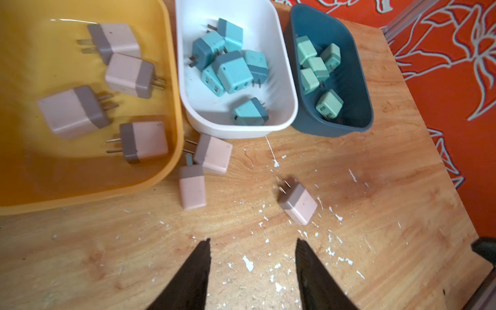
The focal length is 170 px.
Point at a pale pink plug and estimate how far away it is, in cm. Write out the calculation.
Position in the image: (297, 202)
Edge pixels: (285, 212), (308, 191)
Span in pixels = √((308 - 285)² + (212 - 191)²) = 31 px
Physical span ≈ 4.4 cm
Distance from the camera = focal length · physical span / span in pixels = 170 · 4.4 / 31 = 24.1 cm
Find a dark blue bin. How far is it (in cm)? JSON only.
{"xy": [310, 23], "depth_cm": 36.2}
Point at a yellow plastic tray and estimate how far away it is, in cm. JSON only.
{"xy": [54, 171], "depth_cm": 18.3}
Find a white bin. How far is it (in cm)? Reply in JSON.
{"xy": [254, 14], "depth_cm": 31.8}
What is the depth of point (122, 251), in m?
0.187
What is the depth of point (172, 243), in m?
0.205
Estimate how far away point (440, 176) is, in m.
0.466
